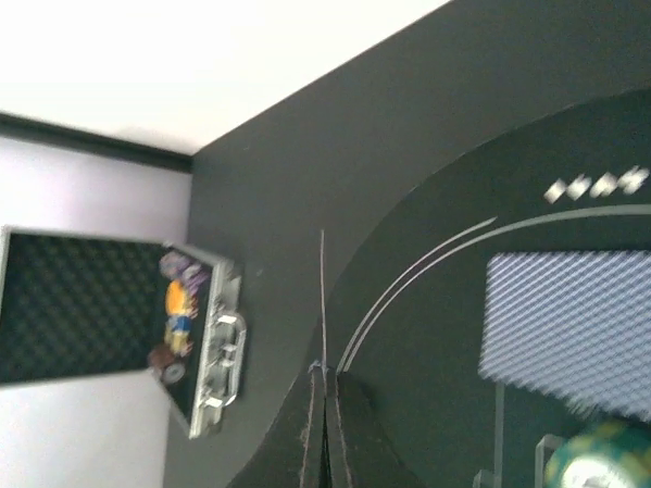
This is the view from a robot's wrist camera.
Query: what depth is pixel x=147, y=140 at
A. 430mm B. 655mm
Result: B
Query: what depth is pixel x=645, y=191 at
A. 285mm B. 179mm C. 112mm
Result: B
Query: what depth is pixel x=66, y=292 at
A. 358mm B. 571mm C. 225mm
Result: B
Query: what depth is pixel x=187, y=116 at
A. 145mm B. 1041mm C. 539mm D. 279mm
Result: C
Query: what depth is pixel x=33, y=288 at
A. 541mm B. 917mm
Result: A
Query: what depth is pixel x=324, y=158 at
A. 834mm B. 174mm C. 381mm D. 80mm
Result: C
